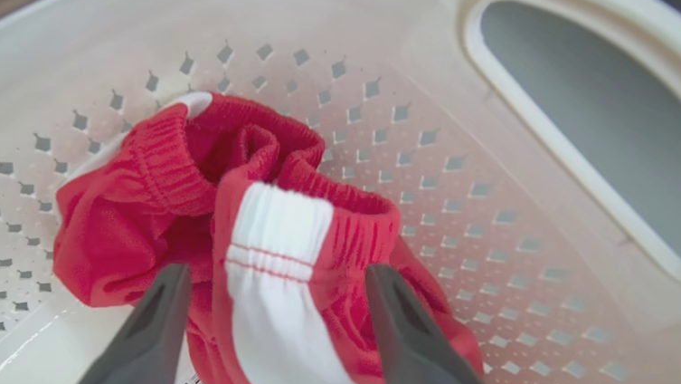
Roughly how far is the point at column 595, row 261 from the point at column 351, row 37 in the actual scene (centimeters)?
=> About 8.5 cm.
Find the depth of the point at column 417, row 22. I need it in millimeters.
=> About 108 mm.
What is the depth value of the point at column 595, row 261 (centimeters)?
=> About 11.7 cm.
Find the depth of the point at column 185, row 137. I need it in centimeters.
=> About 12.7 cm.
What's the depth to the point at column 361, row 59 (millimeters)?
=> About 124 mm.
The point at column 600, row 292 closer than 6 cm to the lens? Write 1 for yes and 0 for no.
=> 0
